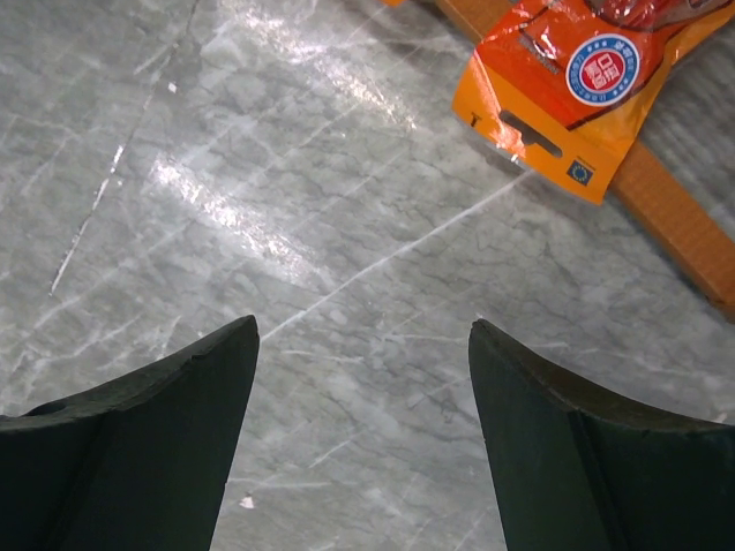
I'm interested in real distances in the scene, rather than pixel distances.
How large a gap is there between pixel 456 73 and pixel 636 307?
0.472 ft

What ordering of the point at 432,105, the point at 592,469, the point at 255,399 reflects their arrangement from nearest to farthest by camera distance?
the point at 592,469, the point at 432,105, the point at 255,399

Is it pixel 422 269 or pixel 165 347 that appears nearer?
pixel 422 269

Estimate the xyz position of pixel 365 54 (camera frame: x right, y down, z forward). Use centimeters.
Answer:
(-0.1, -10.9, 22.1)

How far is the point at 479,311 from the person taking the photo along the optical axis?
0.763 feet

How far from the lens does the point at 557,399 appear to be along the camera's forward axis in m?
0.080

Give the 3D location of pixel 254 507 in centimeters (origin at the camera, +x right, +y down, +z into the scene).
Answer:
(-6.9, 14.2, 27.7)

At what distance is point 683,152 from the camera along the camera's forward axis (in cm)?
20.2

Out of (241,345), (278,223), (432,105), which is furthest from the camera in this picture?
(278,223)

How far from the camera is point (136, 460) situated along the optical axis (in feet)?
0.255

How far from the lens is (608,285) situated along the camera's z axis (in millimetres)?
219

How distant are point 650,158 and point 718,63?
5.5 cm

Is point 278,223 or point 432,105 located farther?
point 278,223

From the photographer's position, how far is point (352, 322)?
245 millimetres

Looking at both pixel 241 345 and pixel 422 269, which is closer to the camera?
pixel 241 345

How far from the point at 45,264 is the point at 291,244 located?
157 millimetres

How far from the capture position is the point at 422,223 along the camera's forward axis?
230 mm

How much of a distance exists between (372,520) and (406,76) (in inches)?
9.65

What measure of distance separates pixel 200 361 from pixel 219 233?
157 millimetres

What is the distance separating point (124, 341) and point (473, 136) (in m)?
0.232

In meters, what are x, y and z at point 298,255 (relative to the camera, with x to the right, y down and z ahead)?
(-0.037, -0.011, 0.245)

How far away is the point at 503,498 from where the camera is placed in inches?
4.21

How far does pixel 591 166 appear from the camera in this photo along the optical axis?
6.94 inches
